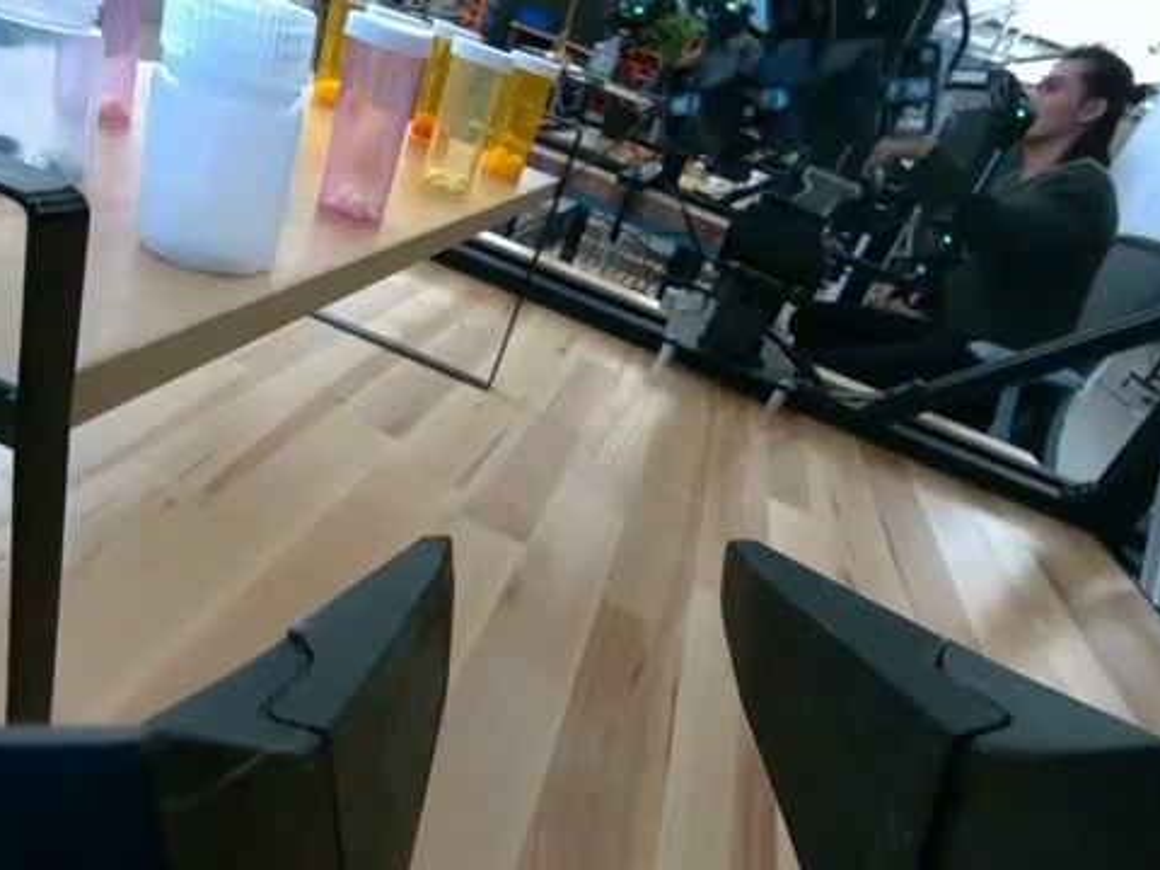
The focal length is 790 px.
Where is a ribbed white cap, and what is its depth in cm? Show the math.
Position in the image: (245, 37)
Edges: (160, 42), (315, 42)
Size in pixels = 315 - 160 = 155 px
Real size ≈ 3.2 cm
Depth = focal length * real size / size in pixels = 790 * 3.2 / 155 = 16.3 cm
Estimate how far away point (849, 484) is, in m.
0.604
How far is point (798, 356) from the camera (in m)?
0.712
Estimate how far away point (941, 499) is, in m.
0.642
